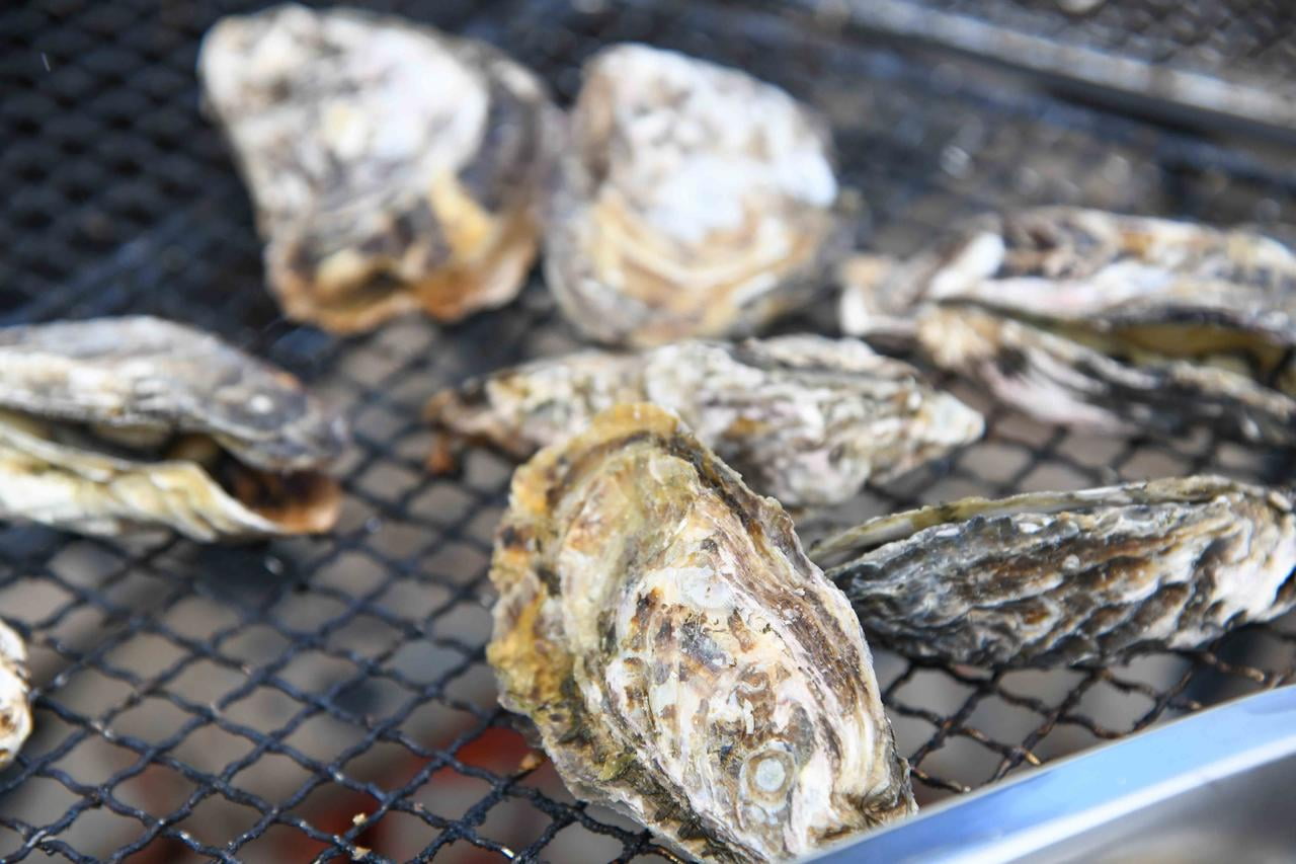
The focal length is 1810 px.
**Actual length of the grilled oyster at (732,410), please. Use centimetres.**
11.0 centimetres

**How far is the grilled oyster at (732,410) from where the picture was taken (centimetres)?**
36.1 centimetres

